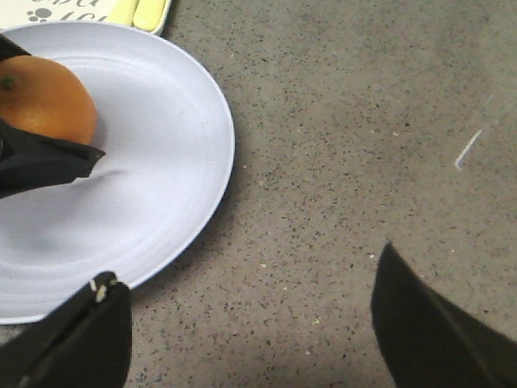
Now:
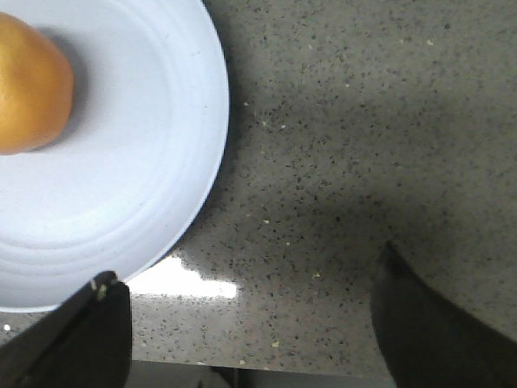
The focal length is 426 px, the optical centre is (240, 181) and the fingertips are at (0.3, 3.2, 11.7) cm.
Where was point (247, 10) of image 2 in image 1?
[247, 105]
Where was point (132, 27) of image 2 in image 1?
[152, 106]
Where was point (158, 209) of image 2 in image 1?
[156, 243]
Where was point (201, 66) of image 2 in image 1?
[209, 131]
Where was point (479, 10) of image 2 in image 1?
[430, 115]
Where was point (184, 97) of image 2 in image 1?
[191, 154]
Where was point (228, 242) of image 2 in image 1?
[224, 285]
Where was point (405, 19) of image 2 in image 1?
[373, 118]
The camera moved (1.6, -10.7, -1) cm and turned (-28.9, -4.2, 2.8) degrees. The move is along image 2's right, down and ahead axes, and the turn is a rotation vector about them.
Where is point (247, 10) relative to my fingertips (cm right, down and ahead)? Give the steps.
Same point in image 1: (247, 105)
Lens distortion: small
With the camera's turn undone = (247, 105) rotated by (28.9, 4.2, -2.8) degrees = (274, -166)
Shift in y = -166 - 10 = -176 px
Pixels from centre = -166 - 181 = -347 px
Depth = (focal length * move down - pixels from centre * move ahead) / shift = (426 * (-10.7) - (-347) * (-1)) / (-176) = (-4558.2 - 347) / (-176) = -4905.2 / (-176) = 27.9 cm
Right of the camera = (x - centre x) * depth / focal length = (247 - 240) * 27.9 / 426 = 0.5 cm
Down from the camera = (y - centre y) * depth / focal length = (10 - 181) * 27.9 / 426 = -11.2 cm
Offset = (right, down, depth) - fingertips = (0.5, -11.2, 27.9) - (0.3, 3.2, 11.7) = (0.2, -14.4, 16.2) cm
Between the fingers? no
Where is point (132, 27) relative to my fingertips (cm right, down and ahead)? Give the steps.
Same point in image 1: (152, 106)
Lens distortion: small
With the camera's turn undone = (152, 106) rotated by (28.9, 4.2, -2.8) degrees = (156, -154)
Shift in y = -154 - 27 = -181 px
Pixels from centre = -154 - 181 = -335 px
Depth = (focal length * move down - pixels from centre * move ahead) / shift = (426 * (-10.7) - (-335) * (-1)) / (-181) = (-4558.2 - 335) / (-181) = -4893.2 / (-181) = 27.0 cm
Right of the camera = (x - centre x) * depth / focal length = (132 - 240) * 27.0 / 426 = -6.8 cm
Down from the camera = (y - centre y) * depth / focal length = (27 - 181) * 27.0 / 426 = -9.8 cm
Offset = (right, down, depth) - fingertips = (-6.8, -9.8, 27.0) - (0.3, 3.2, 11.7) = (-7.1, -13.0, 15.3) cm
Between the fingers? no
